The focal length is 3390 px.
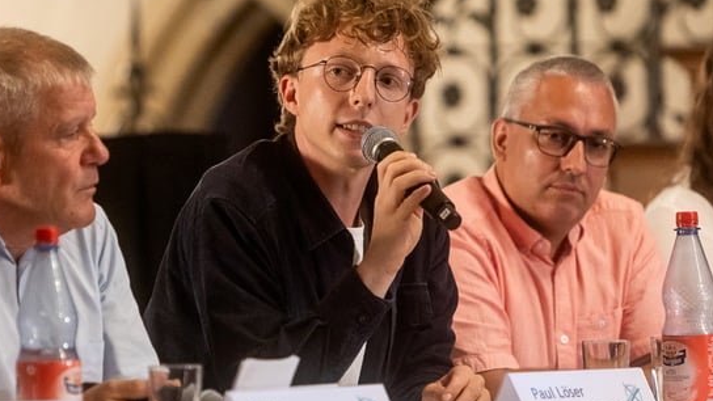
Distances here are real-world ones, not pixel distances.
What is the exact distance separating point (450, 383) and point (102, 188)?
5.08 metres

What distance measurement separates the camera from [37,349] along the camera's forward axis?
12.4 feet

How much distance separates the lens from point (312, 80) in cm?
519

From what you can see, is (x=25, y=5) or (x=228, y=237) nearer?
(x=228, y=237)

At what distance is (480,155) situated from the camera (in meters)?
11.9

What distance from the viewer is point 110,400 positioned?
12.7ft

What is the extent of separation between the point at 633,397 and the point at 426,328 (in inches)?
49.1

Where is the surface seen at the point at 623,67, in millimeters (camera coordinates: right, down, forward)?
(884, -441, 11243)

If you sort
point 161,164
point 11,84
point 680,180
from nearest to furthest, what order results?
point 11,84 → point 680,180 → point 161,164

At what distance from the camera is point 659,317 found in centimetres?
637

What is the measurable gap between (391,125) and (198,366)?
5.21ft

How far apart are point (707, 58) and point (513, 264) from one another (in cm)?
133

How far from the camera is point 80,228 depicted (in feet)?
16.0

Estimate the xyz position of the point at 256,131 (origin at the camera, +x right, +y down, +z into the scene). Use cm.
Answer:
(-51, -35, 1742)

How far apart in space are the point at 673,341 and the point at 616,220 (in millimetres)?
1955

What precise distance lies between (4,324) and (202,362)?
66 cm

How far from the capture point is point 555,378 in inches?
165

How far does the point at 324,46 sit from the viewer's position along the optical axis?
5.21 m

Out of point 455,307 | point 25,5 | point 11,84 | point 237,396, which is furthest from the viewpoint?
point 25,5

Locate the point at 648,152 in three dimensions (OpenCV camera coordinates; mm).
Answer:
(843, -138, 9800)

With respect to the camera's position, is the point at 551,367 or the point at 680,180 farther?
the point at 680,180

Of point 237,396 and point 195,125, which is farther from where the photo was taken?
point 195,125

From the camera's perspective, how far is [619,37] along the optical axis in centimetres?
1155
